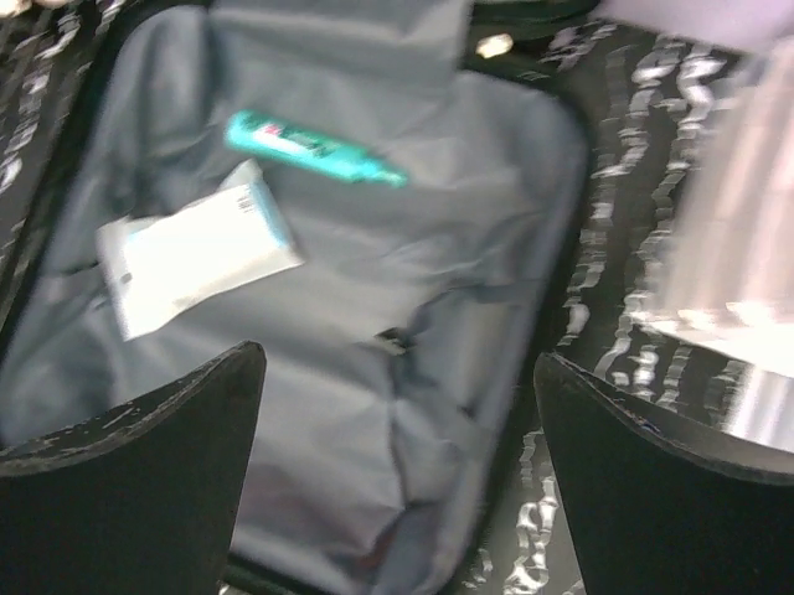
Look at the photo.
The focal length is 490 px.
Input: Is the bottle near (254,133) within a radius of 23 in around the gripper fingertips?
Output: Yes
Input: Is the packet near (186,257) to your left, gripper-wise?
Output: Yes
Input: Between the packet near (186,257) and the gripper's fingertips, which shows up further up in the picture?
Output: The packet near (186,257) is further up in the picture.
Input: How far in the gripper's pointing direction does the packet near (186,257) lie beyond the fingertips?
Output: Roughly 22.6 cm ahead of the tips.
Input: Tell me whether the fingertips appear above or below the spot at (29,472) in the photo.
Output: In the photo, the fingertips are above the spot at (29,472).
